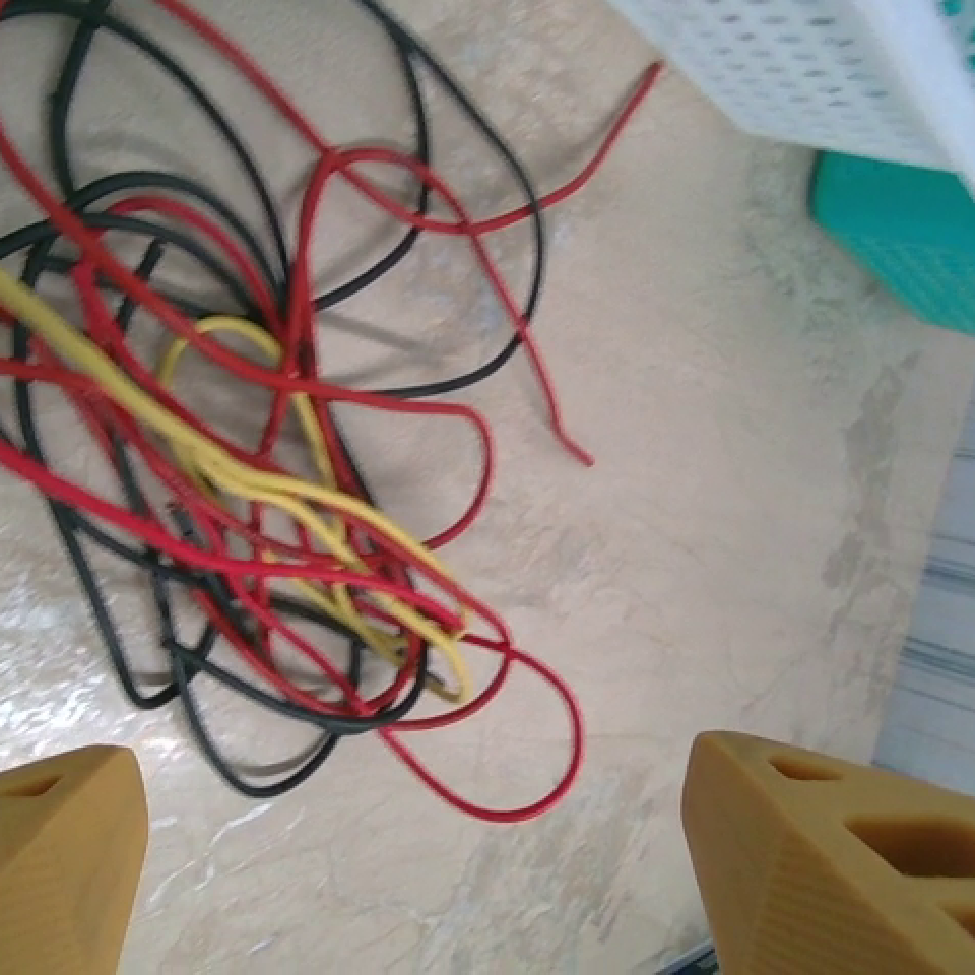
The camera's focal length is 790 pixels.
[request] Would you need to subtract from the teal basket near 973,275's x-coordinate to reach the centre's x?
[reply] yes
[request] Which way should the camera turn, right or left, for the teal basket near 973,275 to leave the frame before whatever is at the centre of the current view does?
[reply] left
